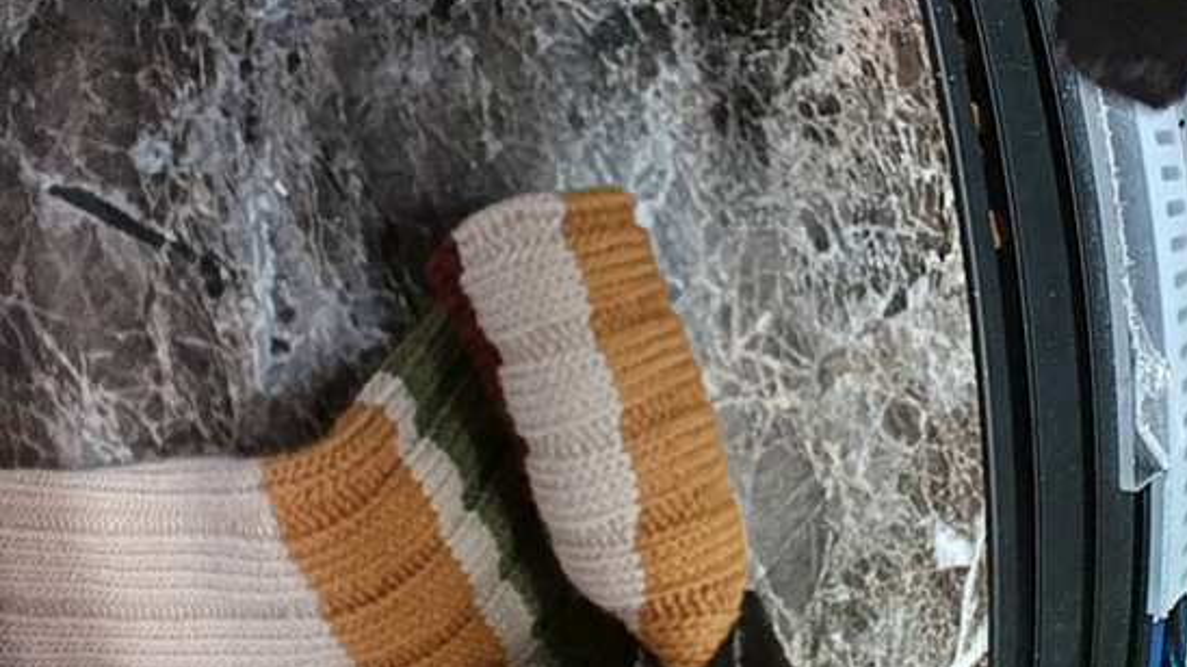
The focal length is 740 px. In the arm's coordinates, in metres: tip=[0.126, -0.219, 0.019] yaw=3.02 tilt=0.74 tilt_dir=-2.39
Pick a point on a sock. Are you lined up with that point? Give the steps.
Sock: at (551, 286)
Going straight down, the gripper lands at: (656, 600)
Gap right in the image ≈ -0.022 m
Gap up in the image ≈ 0.047 m
Image right, in the arm's axes = (cos(yaw), sin(yaw)) = (cos(3.02), sin(3.02)) = (-0.993, 0.121)
Image up, in the arm's axes = (-sin(yaw), cos(yaw)) = (-0.121, -0.993)
Move = gap right × image right + gap up × image up = -0.022 × (-0.993, 0.121) + 0.047 × (-0.121, -0.993) = (0.016, -0.049) m
New position = tip + move = (0.126, -0.219) + (0.016, -0.049) = (0.142, -0.268) m
Length of the move = √(0.016² + (-0.049)²) = 0.052 m
Lined up (within 0.02 m)? 0.052 ≥ 0.02, so no
